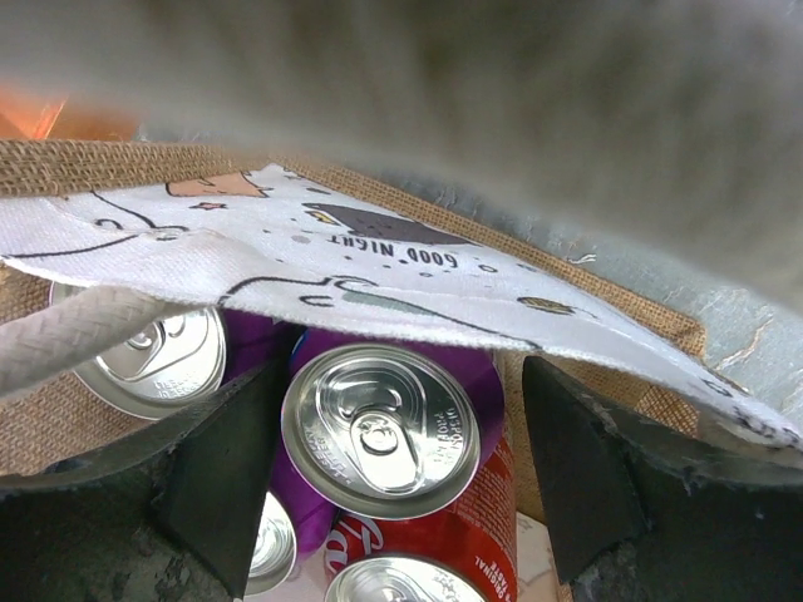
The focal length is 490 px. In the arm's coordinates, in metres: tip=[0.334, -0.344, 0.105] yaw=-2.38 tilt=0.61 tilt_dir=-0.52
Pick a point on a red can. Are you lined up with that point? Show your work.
Red can: pixel (453, 551)
Going straight down, the gripper lands at: (401, 363)
Error right in the image ≈ 0.019 m
Error up in the image ≈ -0.050 m
Image right, in the arm's axes = (cos(yaw), sin(yaw)) = (cos(-2.38), sin(-2.38)) = (-0.724, -0.690)
Image up, in the arm's axes = (-sin(yaw), cos(yaw)) = (0.690, -0.724)
Move = error right × image right + error up × image up = 0.019 × (-0.724, -0.690) + (-0.050) × (0.690, -0.724) = (-0.048, 0.023) m
Target = tip + move = (0.334, -0.344) + (-0.048, 0.023) = (0.286, -0.321) m
Distance to move = √((-0.048)² + 0.023²) = 0.053 m
Lined up (within 0.02 m)? 0.053 ≥ 0.02, so no
